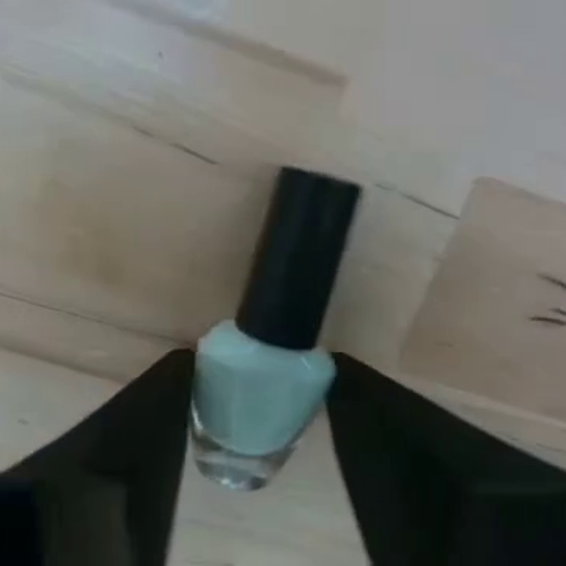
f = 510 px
the black cap physical width: 0.5 in
the black cap estimated length: 1.1 in
